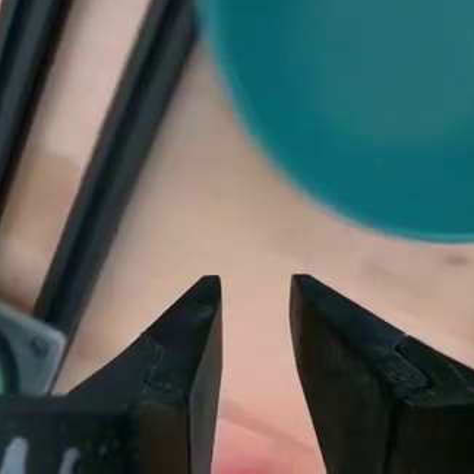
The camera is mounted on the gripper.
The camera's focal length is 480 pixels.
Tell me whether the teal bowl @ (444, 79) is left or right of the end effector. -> Horizontally, the teal bowl @ (444, 79) is offset from the gripper to the right.
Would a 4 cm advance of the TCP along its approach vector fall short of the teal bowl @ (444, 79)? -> yes
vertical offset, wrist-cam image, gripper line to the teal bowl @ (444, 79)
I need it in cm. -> Measured in the wrist cam image, the teal bowl @ (444, 79)'s vertical distance from the end effector's aim line is 4.2 cm up.
